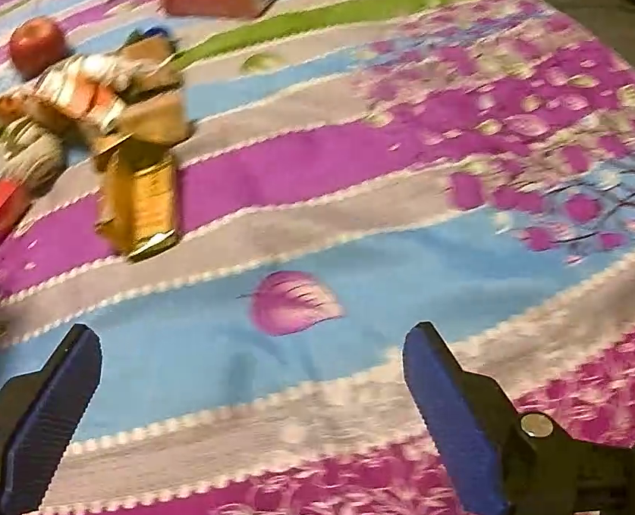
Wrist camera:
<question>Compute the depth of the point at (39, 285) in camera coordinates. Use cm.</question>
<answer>27.3 cm</answer>
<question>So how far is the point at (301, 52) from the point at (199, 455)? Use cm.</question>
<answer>34.4 cm</answer>
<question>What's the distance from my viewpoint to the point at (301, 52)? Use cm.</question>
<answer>39.6 cm</answer>
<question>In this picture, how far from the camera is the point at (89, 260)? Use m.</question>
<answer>0.279 m</answer>
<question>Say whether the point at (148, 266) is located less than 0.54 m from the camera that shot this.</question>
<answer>yep</answer>
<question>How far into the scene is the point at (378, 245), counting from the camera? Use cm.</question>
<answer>27.0 cm</answer>
